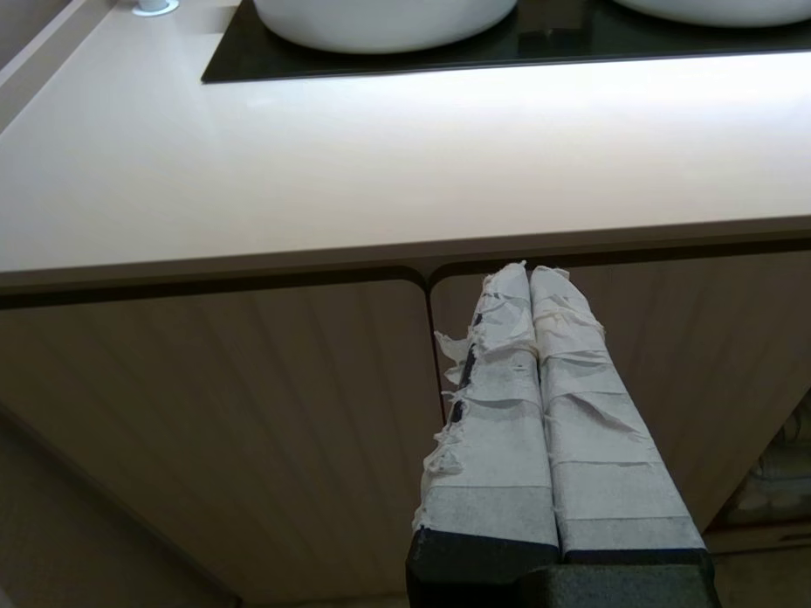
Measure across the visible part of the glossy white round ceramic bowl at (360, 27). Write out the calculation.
Physical size ≈ 25.5 cm
Edges: (267, 27), (491, 27)
Size in pixels = 491 − 267 = 224 px
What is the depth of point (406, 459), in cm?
66.4
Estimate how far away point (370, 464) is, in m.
0.67
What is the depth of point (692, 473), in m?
0.77
